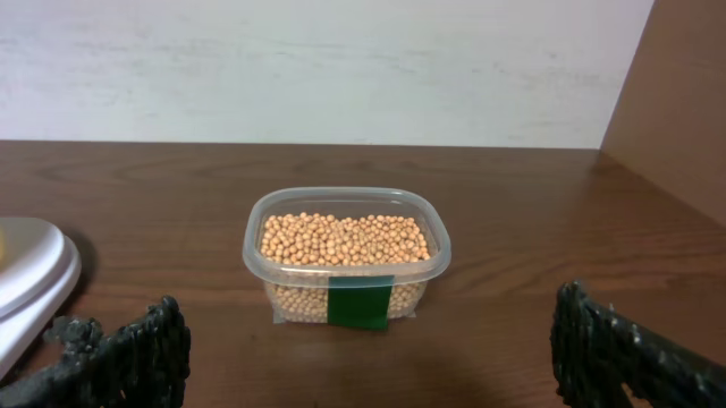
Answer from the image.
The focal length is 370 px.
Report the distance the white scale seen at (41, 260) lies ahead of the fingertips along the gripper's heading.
Approx. 17.0 centimeters.

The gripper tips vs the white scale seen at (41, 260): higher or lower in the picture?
Lower.

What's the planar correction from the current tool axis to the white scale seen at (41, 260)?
25.4 centimeters left / 9.1 centimeters down.

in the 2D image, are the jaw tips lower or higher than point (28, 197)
Lower.

